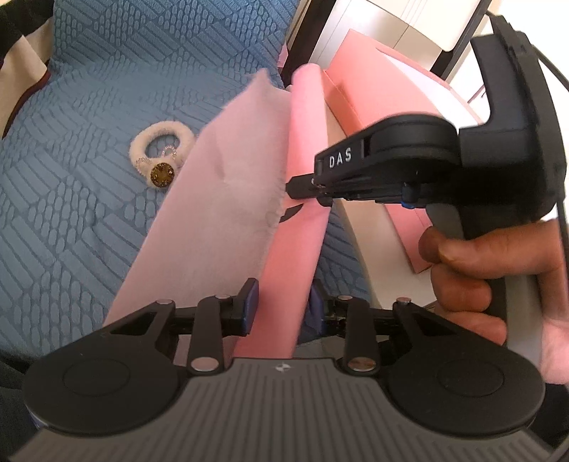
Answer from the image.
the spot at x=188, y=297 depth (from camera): 14.6 cm
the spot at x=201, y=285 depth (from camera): 15.3 cm
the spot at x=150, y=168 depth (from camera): 18.4 cm
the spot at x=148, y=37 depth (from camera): 24.6 cm
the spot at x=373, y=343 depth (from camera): 6.8 cm
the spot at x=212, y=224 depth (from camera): 17.5 cm
